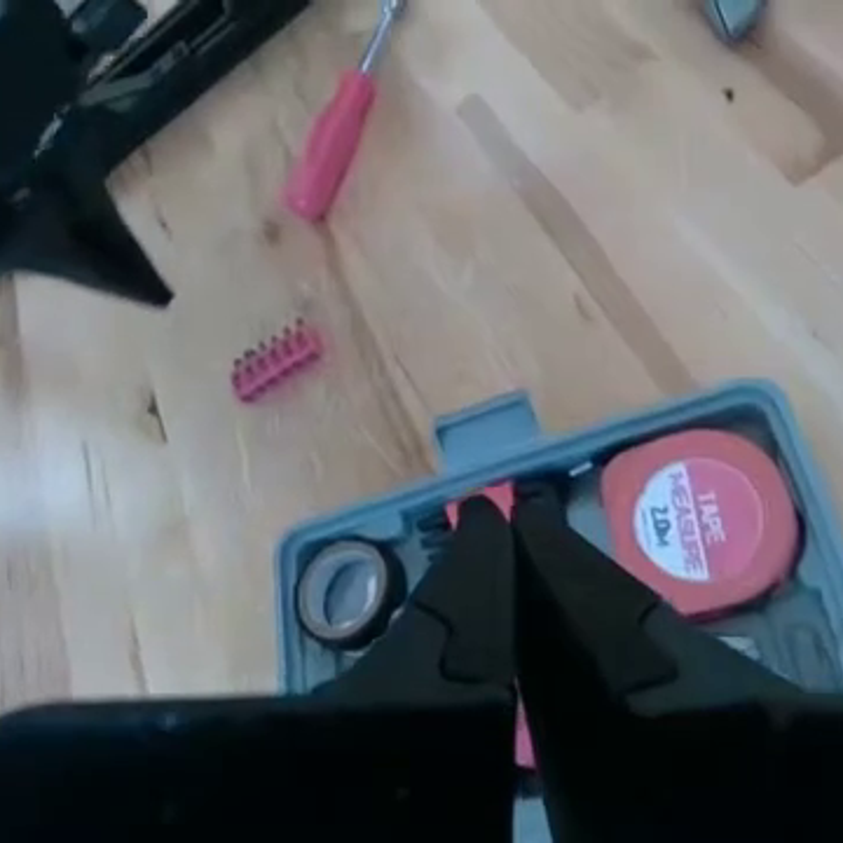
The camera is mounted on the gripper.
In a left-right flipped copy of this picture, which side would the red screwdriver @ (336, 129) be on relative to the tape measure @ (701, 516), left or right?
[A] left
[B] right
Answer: [B]
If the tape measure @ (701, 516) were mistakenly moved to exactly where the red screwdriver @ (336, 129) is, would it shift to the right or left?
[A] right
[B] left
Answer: [B]
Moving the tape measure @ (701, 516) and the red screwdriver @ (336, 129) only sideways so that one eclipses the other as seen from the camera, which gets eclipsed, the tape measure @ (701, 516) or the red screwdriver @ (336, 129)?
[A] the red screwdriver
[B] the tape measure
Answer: [A]
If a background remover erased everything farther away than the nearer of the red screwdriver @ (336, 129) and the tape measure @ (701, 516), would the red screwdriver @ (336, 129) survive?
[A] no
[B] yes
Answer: [A]
